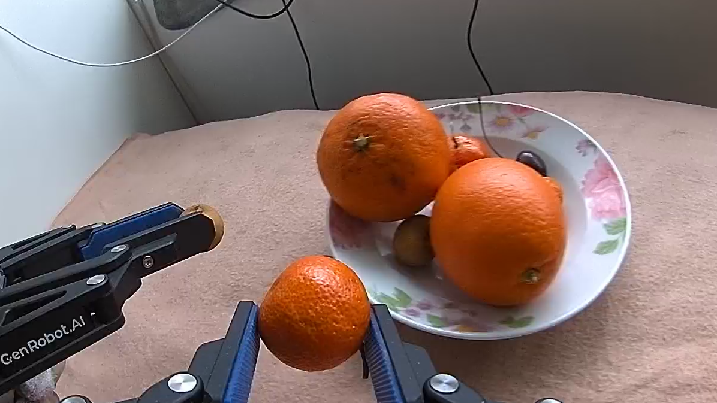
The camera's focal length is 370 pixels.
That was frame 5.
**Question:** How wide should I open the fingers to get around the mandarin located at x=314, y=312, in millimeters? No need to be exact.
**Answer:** Approximately 35 mm

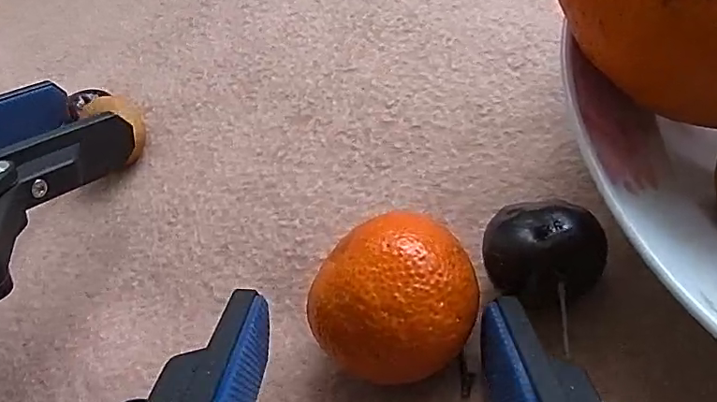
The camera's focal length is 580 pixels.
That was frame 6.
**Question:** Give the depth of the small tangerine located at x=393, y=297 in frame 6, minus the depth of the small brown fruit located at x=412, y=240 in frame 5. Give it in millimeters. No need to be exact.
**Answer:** -82 mm

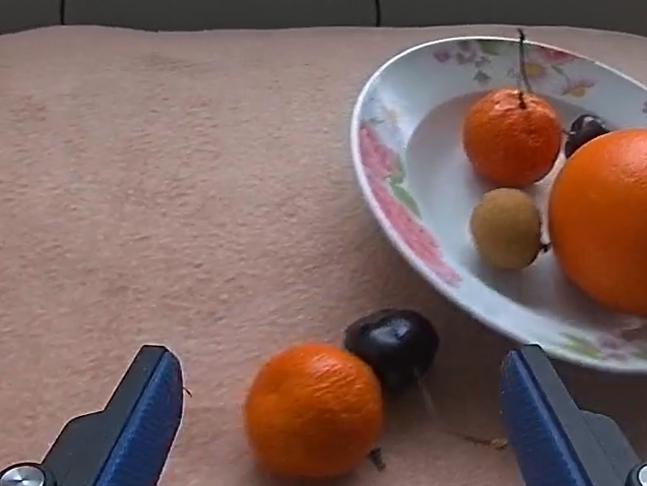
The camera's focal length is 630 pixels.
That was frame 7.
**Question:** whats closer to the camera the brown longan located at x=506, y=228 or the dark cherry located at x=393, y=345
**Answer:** The dark cherry

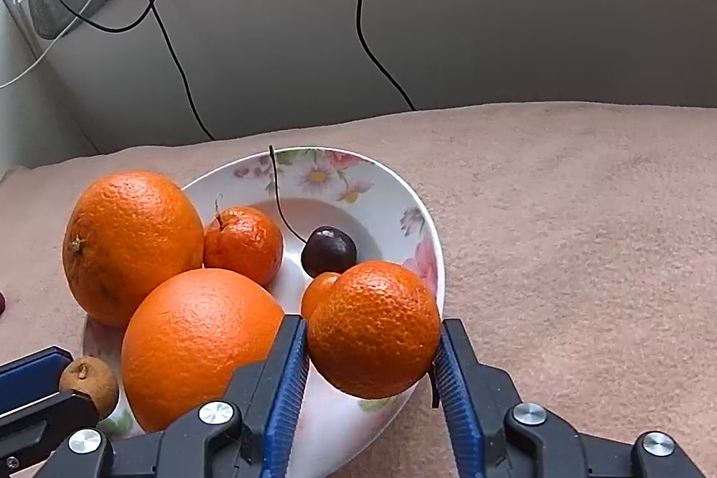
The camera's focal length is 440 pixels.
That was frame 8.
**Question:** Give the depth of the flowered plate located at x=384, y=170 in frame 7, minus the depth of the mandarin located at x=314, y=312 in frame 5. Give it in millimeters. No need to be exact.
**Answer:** 120 mm

